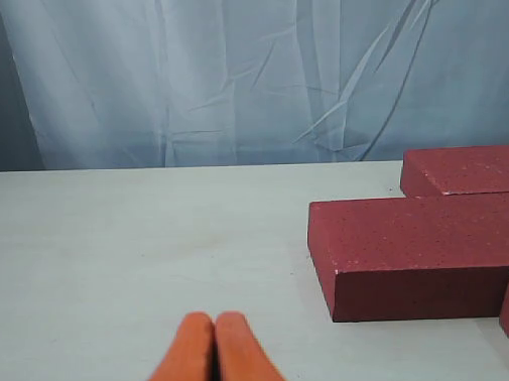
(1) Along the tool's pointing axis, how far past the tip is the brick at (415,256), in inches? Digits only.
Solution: 10
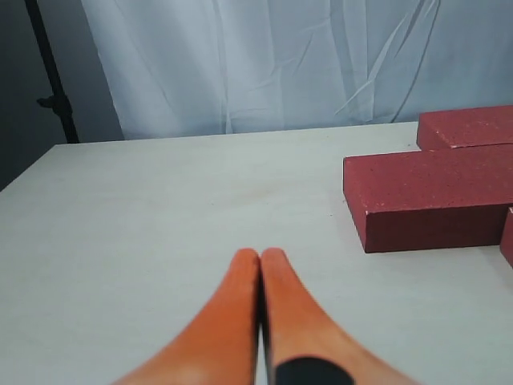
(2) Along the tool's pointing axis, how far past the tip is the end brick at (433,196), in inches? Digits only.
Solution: 10
